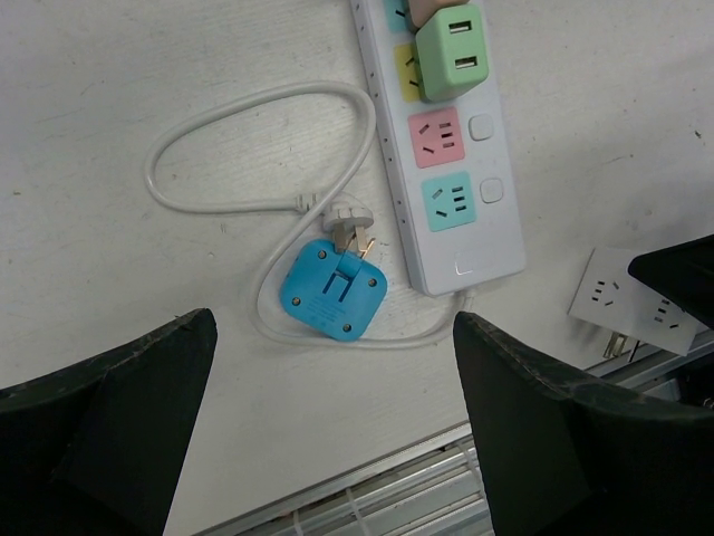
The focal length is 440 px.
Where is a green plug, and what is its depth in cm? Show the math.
Position in the image: (452, 39)
Endpoints: (419, 58), (486, 48)
Span in pixels = √((486 − 419)² + (58 − 48)²) = 68 px
Physical span ≈ 3.8 cm
Depth = focal length × physical span / span in pixels = 440 × 3.8 / 68 = 24.6 cm
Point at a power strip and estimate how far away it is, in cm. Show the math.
Position in the image: (444, 150)
Endpoints: (383, 150), (503, 124)
Span in pixels = √((503 − 383)² + (150 − 124)²) = 123 px
Physical span ≈ 8.1 cm
Depth = focal length × physical span / span in pixels = 440 × 8.1 / 123 = 29.0 cm
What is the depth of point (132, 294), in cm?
29.0
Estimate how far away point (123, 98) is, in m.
0.273
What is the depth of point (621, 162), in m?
0.339
